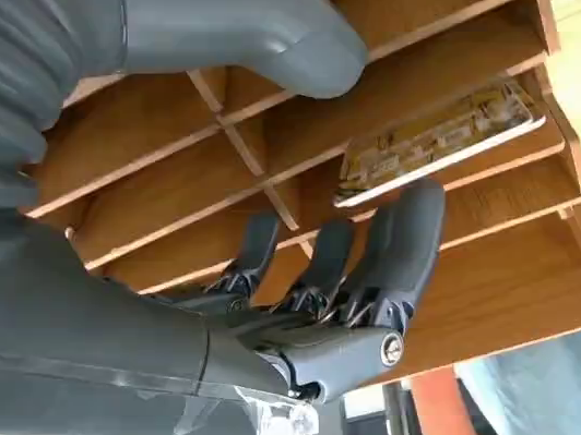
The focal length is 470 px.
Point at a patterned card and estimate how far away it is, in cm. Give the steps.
Position in the image: (439, 139)
Edge pixels: (341, 179), (530, 98)
Apparent span = sqrt((530 - 341)^2 + (179 - 98)^2) = 206 px
True span ≈ 5.4 cm
Depth = focal length * true span / apparent span = 470 * 5.4 / 206 = 12.3 cm
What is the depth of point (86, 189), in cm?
16.8
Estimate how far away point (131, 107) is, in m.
0.18
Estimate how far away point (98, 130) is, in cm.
18.2
